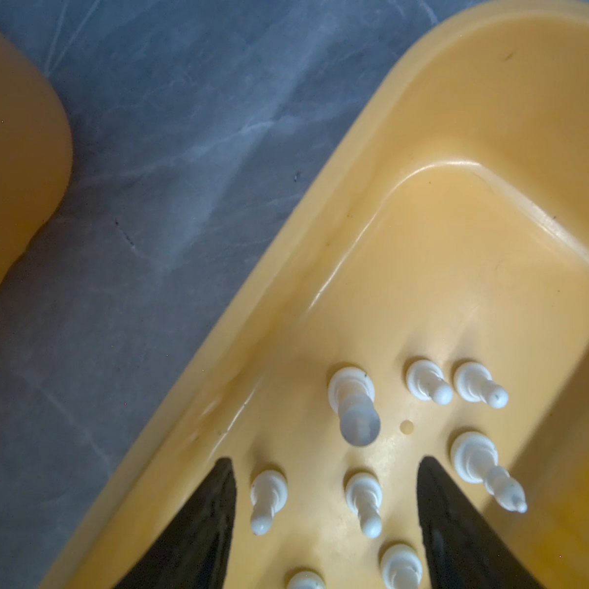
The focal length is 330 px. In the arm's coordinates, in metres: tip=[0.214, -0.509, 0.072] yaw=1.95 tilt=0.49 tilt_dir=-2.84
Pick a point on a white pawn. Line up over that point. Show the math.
White pawn: pixel (269, 485)
Spot straight below the gripper: (319, 416)
Gap right in the picture ≈ -0.021 m
Gap up in the picture ≈ -0.024 m
Picture right, in the arm's axes = (cos(yaw), sin(yaw)) = (cos(1.95), sin(1.95)) = (-0.370, 0.929)
Picture up, in the arm's axes = (-sin(yaw), cos(yaw)) = (-0.929, -0.370)
Move = gap right × picture right + gap up × picture up = -0.021 × (-0.370, 0.929) + (-0.024) × (-0.929, -0.370) = (0.030, -0.011) m
New position = tip + move = (0.214, -0.509) + (0.030, -0.011) = (0.244, -0.520) m
Length of the move = √(0.030² + (-0.011)²) = 0.032 m
Lined up before the move (within 0.02 m)? 0.032 ≥ 0.02, so no
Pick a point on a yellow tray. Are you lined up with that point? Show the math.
Yellow tray: pixel (550, 217)
Spot straight below the gripper: (319, 416)
Gap right in the picture ≈ 0.101 m
Gap up in the picture ≈ 0.081 m
Picture right, in the arm's axes = (cos(yaw), sin(yaw)) = (cos(1.95), sin(1.95)) = (-0.370, 0.929)
Picture up, in the arm's axes = (-sin(yaw), cos(yaw)) = (-0.929, -0.370)
Move = gap right × picture right + gap up × picture up = 0.101 × (-0.370, 0.929) + 0.081 × (-0.929, -0.370) = (-0.113, 0.064) m
New position = tip + move = (0.214, -0.509) + (-0.113, 0.064) = (0.101, -0.445) m
Length of the move = √((-0.113)² + 0.064²) = 0.130 m
Lined up (within 0.02 m)? 0.130 ≥ 0.02, so no
